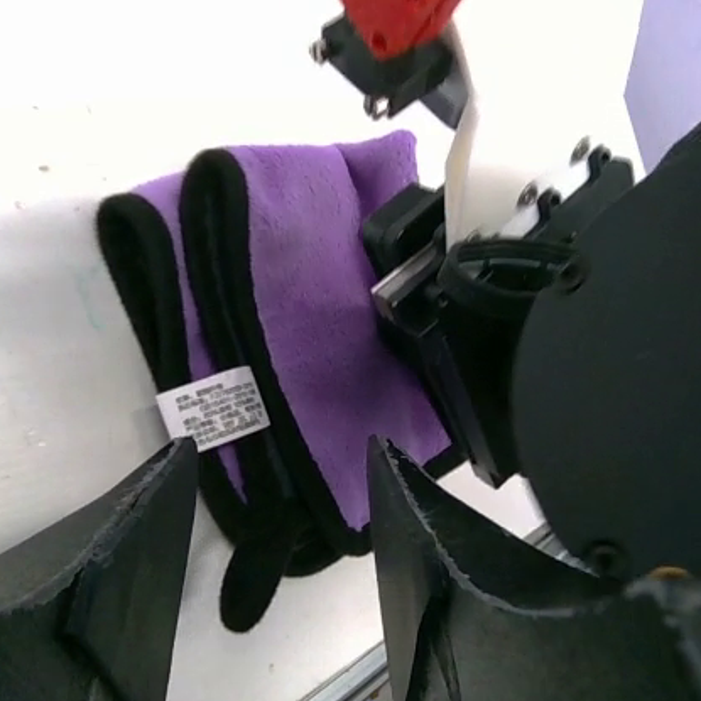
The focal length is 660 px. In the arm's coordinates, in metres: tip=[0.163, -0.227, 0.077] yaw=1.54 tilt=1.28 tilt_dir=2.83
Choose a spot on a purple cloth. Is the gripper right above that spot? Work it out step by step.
Purple cloth: pixel (348, 389)
Where the gripper would land: (133, 480)
Error right in the picture ≈ 0.080 m
Error up in the picture ≈ 0.039 m
Picture right, in the arm's axes = (cos(yaw), sin(yaw)) = (cos(1.54), sin(1.54)) = (0.031, 1.000)
Picture up, in the arm's axes = (-sin(yaw), cos(yaw)) = (-1.000, 0.031)
Move = error right × picture right + error up × picture up = 0.080 × (0.031, 1.000) + 0.039 × (-1.000, 0.031) = (-0.037, 0.081) m
New position = tip + move = (0.163, -0.227) + (-0.037, 0.081) = (0.126, -0.146) m
Length of the move = √((-0.037)² + 0.081²) = 0.089 m
Lined up (within 0.02 m)? 0.089 ≥ 0.02, so no
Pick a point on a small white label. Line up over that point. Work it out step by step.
Small white label: pixel (217, 409)
Where the gripper would land: (133, 480)
Error right in the picture ≈ 0.020 m
Error up in the picture ≈ 0.023 m
Picture right, in the arm's axes = (cos(yaw), sin(yaw)) = (cos(1.54), sin(1.54)) = (0.031, 1.000)
Picture up, in the arm's axes = (-sin(yaw), cos(yaw)) = (-1.000, 0.031)
Move = error right × picture right + error up × picture up = 0.020 × (0.031, 1.000) + 0.023 × (-1.000, 0.031) = (-0.022, 0.021) m
New position = tip + move = (0.163, -0.227) + (-0.022, 0.021) = (0.141, -0.206) m
Length of the move = √((-0.022)² + 0.021²) = 0.030 m
Lined up before moving (within 0.02 m)? 0.030 ≥ 0.02, so no
